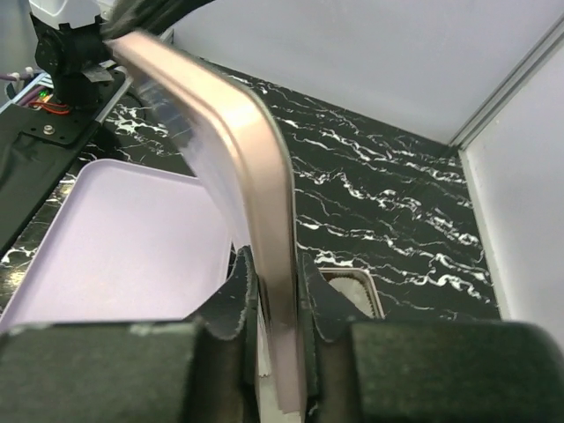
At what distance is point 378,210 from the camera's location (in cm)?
61.6

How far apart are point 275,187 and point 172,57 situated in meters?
0.072

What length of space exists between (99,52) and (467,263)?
66.6 centimetres

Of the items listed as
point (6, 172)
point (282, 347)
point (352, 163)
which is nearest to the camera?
point (282, 347)

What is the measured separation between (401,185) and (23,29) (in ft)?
2.495

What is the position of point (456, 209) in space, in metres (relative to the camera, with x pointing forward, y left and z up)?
(0.683, -0.339, 0.012)

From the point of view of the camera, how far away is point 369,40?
70.6 cm

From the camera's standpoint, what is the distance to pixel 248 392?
2.70 inches

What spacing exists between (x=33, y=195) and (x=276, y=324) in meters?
0.464

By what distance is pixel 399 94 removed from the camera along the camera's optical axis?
2.583 ft

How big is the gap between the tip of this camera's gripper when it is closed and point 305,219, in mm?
407

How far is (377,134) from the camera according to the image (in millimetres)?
751

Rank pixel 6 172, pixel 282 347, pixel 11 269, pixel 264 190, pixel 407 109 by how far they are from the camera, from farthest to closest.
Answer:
pixel 407 109, pixel 6 172, pixel 11 269, pixel 282 347, pixel 264 190

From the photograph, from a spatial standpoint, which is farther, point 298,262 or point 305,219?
point 305,219

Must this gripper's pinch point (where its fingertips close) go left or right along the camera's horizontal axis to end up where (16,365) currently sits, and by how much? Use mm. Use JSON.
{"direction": "left", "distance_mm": 23}

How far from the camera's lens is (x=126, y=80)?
2.027 ft

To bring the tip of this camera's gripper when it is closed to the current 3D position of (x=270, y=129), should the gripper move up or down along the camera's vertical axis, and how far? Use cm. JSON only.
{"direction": "up", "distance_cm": 4.2}

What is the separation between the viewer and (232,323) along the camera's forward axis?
0.246ft

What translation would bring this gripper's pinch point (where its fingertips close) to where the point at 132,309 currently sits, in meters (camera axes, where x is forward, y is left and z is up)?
(0.249, 0.176, -0.090)

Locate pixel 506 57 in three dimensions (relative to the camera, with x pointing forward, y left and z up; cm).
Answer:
(69.0, -44.7, 31.9)

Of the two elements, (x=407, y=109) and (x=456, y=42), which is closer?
(x=456, y=42)

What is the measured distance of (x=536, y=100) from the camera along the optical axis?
2.178 ft

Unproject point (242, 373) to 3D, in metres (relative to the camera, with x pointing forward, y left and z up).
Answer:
(0.061, 0.008, -0.028)

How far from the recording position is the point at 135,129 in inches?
22.06

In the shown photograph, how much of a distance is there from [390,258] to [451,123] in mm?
453

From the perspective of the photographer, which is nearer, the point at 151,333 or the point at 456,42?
the point at 151,333

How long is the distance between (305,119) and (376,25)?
23.1 cm
